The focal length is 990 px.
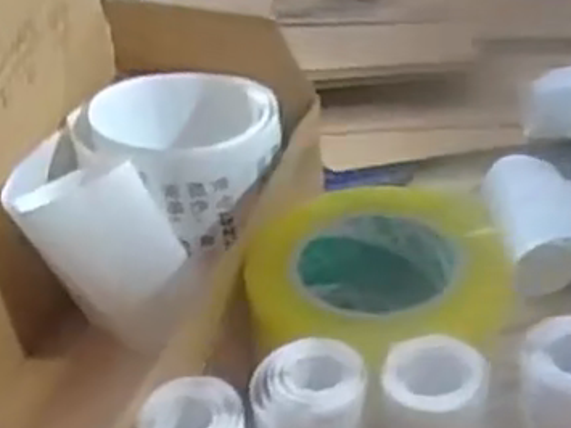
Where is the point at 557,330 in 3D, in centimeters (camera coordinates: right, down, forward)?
(11.7, 5.1, 41.6)

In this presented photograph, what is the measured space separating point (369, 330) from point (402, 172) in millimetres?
274

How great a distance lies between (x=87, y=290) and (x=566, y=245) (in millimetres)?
268

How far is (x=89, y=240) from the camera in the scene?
52.6 centimetres

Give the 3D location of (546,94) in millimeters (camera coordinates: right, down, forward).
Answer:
(178, -83, 663)

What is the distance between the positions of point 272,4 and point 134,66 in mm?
432

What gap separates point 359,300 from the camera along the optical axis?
0.545 metres

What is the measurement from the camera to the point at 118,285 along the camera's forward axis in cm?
53.9

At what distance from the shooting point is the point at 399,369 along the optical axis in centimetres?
41.0

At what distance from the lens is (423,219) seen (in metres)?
0.513

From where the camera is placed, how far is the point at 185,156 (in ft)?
1.778

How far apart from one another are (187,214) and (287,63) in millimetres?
116

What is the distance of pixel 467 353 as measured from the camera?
40.9cm

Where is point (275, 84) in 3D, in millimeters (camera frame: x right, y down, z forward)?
(-4, -76, 598)

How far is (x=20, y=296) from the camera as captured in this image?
60.1cm

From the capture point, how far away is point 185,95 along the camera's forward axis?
620 millimetres
